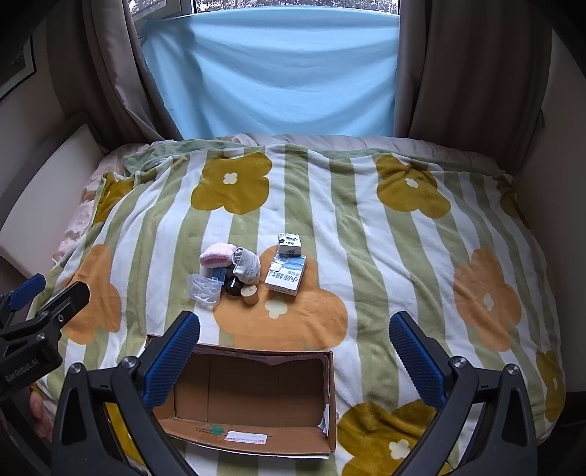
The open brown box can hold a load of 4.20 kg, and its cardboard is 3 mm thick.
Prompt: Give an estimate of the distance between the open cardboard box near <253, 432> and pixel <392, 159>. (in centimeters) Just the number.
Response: 77.3

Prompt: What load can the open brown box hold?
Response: The open brown box can hold a load of 4.20 kg.

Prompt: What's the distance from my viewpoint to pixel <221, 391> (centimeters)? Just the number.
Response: 33.7

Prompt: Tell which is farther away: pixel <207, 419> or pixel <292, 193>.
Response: pixel <292, 193>

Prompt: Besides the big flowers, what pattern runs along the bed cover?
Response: Green and white stripes

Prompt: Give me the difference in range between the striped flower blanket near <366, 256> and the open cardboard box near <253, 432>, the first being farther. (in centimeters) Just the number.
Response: 20.8

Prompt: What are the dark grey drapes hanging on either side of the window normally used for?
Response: Blocking out light

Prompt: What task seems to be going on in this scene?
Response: The robot seems to be packing the small items on the bed into the open box.

